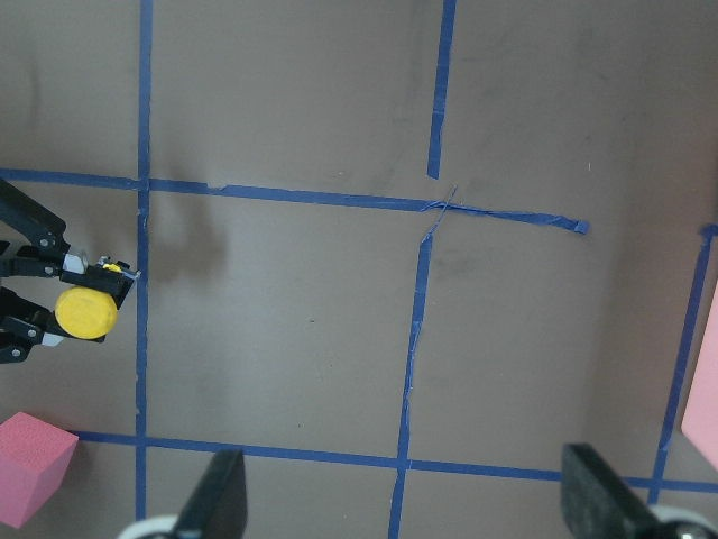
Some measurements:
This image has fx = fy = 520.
Operator: What lateral offset separates the pink cube at <36, 449> from the gripper's fingertips?
Robot: Relative to the jaws, the side-to-side position of the pink cube at <36, 449> is 29.5 centimetres left.
Operator: find the forward offset of the pink cube at <36, 449> from the fingertips along the tool axis
Robot: Only counting the approach direction, the pink cube at <36, 449> is forward of the fingertip plane by 27.2 centimetres.
